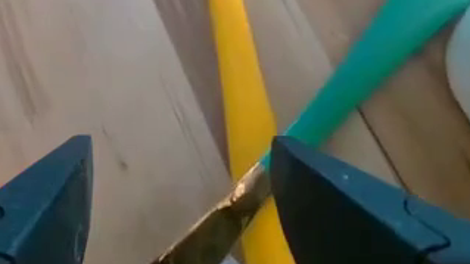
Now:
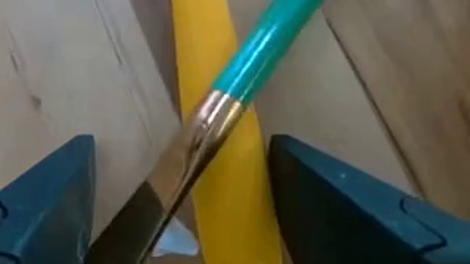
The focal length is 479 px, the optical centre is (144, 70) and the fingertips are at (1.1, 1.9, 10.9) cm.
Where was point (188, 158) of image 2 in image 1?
[233, 201]
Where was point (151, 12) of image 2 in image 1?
[205, 96]
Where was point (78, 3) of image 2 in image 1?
[151, 91]
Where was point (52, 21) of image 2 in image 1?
[132, 105]
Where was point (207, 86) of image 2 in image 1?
[253, 157]
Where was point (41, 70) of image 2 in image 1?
[126, 140]
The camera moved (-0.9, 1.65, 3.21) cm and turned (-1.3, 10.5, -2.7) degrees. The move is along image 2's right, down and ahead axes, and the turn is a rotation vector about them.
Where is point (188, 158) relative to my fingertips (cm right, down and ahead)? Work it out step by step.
In image 1: (233, 201)
Lens distortion: small
Without the rotation = (233, 201) rotated by (1.3, -10.5, 2.7) degrees = (138, 189)
Shift in x = 138 - 188 = -50 px
Pixels from centre = 138 - 144 = -6 px
Depth = (focal length · move right - pixels from centre · move ahead) / shift = (479 · (-0.9) - (-6) · 3.21) / (-50) = (-431.1 - (-19.26)) / (-50) = -411.84 / (-50) = 8.2 cm
Right of the camera = (x - centre x) · depth / focal length = (188 - 144) · 8.2 / 479 = 0.8 cm
Down from the camera = (y - centre y) · depth / focal length = (158 - 70) · 8.2 / 479 = 1.5 cm
From the fingertips = (right, down, depth) - fingertips = (0.8, 1.5, 8.2) - (1.1, 1.9, 10.9) = (-0.3, -0.4, -2.7) cm
Between the fingers? maybe
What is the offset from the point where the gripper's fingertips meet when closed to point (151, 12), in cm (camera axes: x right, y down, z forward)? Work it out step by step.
In image 1: (205, 96)
Lens distortion: small
Without the rotation = (205, 96) rotated by (1.3, -10.5, 2.7) degrees = (116, 86)
Shift in y = 86 - 12 = 74 px
Pixels from centre = 86 - 70 = 16 px
Depth = (focal length · move down - pixels from centre · move ahead) / shift = (479 · 1.65 - 16 · 3.21) / 74 = (790.35 - 51.36) / 74 = 738.99 / 74 = 10.0 cm
Right of the camera = (x - centre x) · depth / focal length = (151 - 144) · 10.0 / 479 = 0.1 cm
Down from the camera = (y - centre y) · depth / focal length = (12 - 70) · 10.0 / 479 = -1.2 cm
From the fingertips = (right, down, depth) - fingertips = (0.1, -1.2, 10.0) - (1.1, 1.9, 10.9) = (-1.0, -3.1, -0.9) cm
Between the fingers? no
